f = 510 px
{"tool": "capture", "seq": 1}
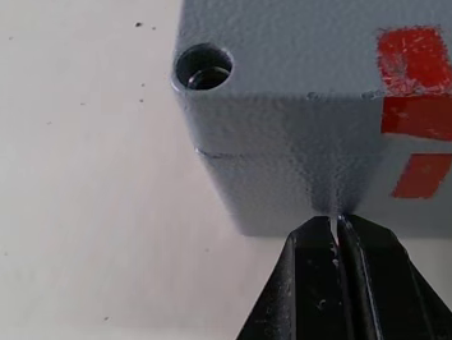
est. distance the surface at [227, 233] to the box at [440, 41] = 2.7 inches
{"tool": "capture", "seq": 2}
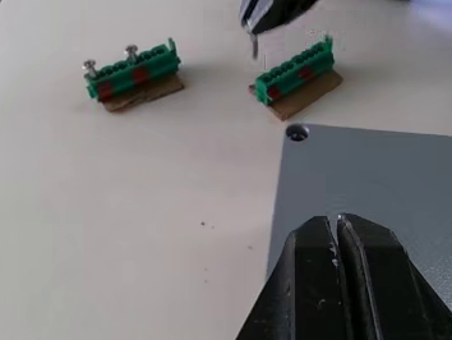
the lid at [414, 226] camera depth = 5.8 inches
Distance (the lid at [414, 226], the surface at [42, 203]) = 6.5 inches
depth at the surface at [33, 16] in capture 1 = 6.3 inches
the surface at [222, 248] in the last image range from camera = 8.4 inches
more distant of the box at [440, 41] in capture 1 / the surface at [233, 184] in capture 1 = The surface at [233, 184] in capture 1
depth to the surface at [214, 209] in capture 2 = 8.9 inches
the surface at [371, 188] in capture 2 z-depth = 6.1 inches
